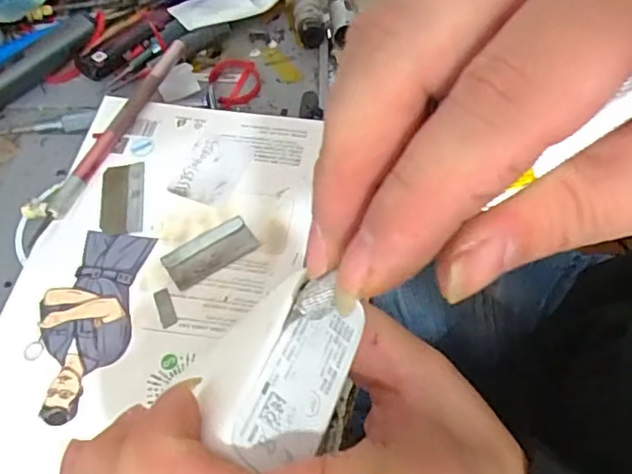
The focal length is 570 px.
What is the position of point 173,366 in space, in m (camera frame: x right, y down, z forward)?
(-0.056, 0.051, 0.230)

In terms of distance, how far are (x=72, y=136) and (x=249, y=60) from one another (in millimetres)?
105

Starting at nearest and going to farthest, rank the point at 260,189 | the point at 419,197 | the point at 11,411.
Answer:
1. the point at 419,197
2. the point at 11,411
3. the point at 260,189

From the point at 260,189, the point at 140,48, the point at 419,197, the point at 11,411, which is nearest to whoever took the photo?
the point at 419,197

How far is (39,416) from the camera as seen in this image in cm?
22.2

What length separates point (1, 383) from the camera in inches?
9.04

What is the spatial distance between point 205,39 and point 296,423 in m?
0.266

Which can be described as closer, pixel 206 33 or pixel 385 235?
pixel 385 235

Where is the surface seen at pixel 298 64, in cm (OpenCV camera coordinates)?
(-1.0, -10.0, 32.7)

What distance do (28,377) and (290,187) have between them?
13.3 cm

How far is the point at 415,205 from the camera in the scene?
106mm

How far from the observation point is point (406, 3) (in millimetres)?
110

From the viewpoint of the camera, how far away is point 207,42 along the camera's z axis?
33.4 centimetres

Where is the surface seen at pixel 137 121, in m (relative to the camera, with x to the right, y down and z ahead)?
(-0.090, -0.059, 0.292)

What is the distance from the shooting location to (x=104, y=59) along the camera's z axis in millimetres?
320

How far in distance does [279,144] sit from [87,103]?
117 mm

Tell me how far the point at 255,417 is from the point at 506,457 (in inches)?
3.02

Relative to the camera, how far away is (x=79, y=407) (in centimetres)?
22.3

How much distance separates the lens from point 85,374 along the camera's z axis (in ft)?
0.752

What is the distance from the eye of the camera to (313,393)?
133 millimetres

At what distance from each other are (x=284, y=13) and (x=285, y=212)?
0.507 ft

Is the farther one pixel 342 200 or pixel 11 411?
pixel 11 411

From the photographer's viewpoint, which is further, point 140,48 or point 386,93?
point 140,48
